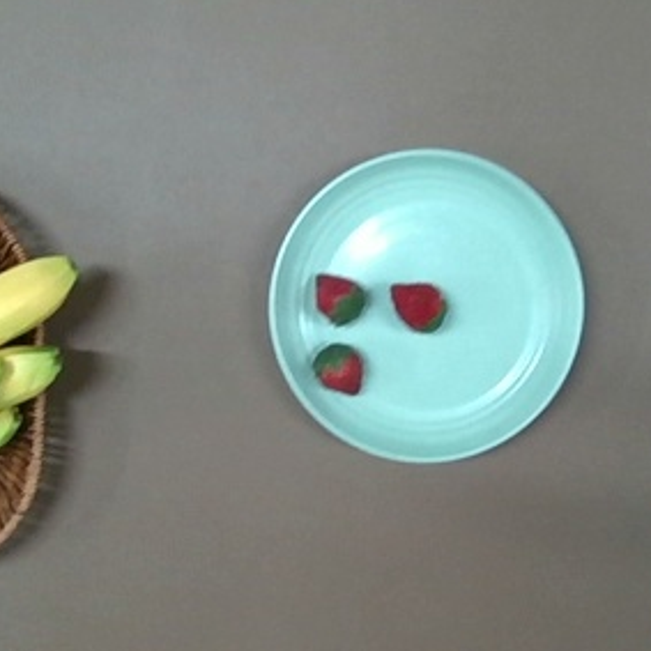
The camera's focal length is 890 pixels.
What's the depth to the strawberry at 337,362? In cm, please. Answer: The strawberry at 337,362 sits about 58.1 cm away.
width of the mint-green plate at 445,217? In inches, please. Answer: Probably around 7.8 in.
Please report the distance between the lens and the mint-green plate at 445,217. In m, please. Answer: Roughly 0.576 m.
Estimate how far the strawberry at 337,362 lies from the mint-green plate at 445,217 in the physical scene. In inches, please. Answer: Straight line: 4.6 in.
